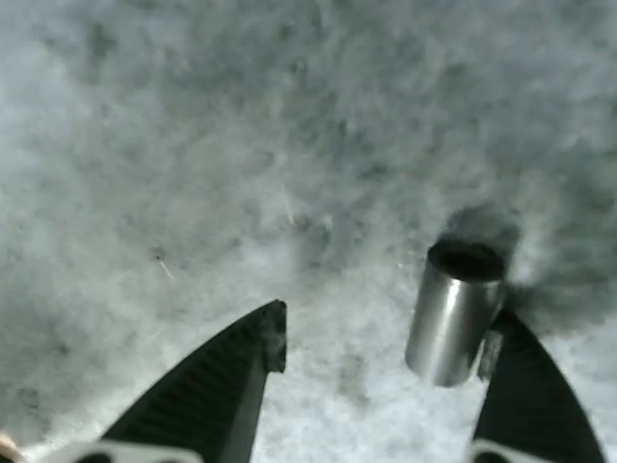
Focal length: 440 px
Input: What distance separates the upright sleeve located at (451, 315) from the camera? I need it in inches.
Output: Close to 4.1 in.
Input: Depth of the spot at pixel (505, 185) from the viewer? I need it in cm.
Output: Close to 9.9 cm.
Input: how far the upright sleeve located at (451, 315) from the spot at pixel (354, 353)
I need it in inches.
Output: I get 1.5 in.
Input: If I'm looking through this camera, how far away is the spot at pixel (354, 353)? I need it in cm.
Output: 13.3 cm from the camera.
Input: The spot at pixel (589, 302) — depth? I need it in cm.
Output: 11.1 cm.
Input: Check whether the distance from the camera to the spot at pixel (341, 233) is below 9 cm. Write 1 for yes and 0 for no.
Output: 0
